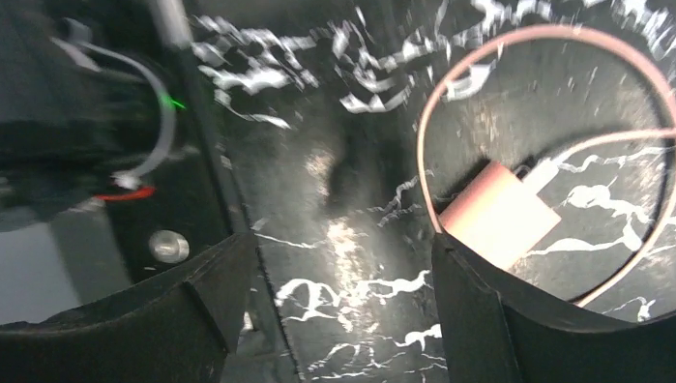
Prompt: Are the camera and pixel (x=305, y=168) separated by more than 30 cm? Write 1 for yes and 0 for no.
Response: 0

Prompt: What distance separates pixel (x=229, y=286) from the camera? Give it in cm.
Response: Estimated at 12.6 cm.

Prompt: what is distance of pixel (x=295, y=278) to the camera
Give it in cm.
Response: About 24.9 cm.

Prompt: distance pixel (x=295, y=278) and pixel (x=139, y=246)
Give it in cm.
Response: Looks like 9.7 cm.

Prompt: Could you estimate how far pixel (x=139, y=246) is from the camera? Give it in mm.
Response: 259 mm, roughly.

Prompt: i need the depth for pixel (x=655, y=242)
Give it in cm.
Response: About 21.3 cm.

